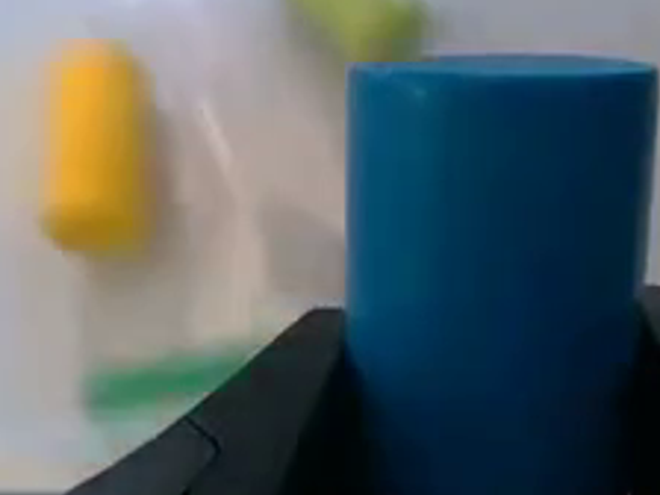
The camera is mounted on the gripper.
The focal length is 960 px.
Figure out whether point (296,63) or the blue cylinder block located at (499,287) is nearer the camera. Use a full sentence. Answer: Of point (296,63) and the blue cylinder block located at (499,287), the one nearer the lens is the blue cylinder block located at (499,287).
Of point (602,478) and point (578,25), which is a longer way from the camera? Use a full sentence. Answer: Comparing point (602,478) with point (578,25), the object at greater depth is point (578,25).
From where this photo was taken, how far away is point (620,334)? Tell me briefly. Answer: The depth of point (620,334) is 85 mm.
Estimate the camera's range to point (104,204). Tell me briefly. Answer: The z-distance from the camera to point (104,204) is 272 mm.
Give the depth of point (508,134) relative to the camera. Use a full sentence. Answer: In this image, the depth of point (508,134) is roughly 77 mm.
